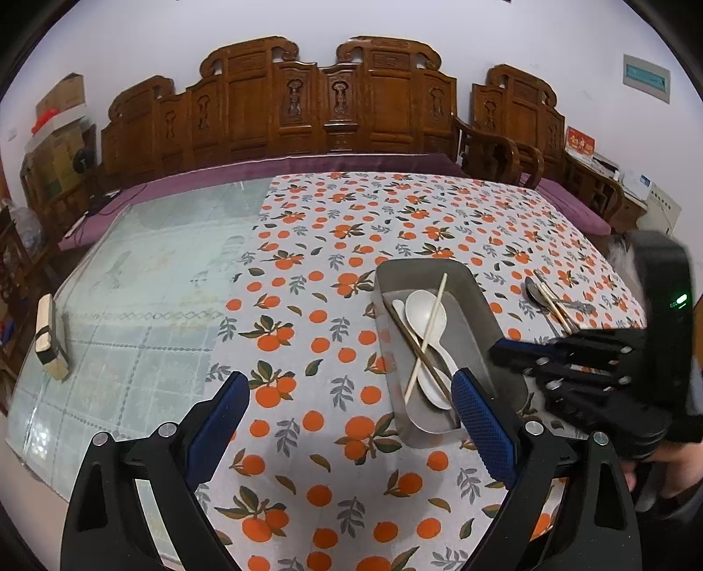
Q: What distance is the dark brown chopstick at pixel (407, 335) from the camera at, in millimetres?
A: 288
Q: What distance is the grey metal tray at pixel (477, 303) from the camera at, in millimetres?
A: 297
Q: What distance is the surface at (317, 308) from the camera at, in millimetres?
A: 338
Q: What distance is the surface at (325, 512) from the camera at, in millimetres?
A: 175
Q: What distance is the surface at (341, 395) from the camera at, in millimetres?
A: 257
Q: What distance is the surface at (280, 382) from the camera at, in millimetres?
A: 265
